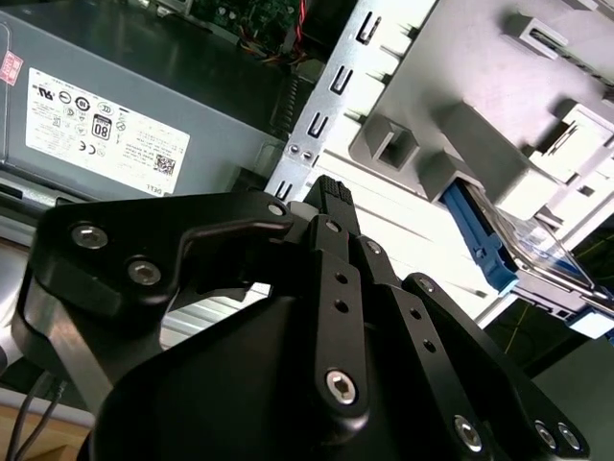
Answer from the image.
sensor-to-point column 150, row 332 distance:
0.073 metres
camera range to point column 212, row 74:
0.221 metres
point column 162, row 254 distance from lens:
0.078 metres
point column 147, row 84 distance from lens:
0.178 metres
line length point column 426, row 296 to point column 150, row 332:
0.078 metres
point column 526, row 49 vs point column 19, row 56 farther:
Point column 526, row 49
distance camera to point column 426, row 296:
0.114 metres
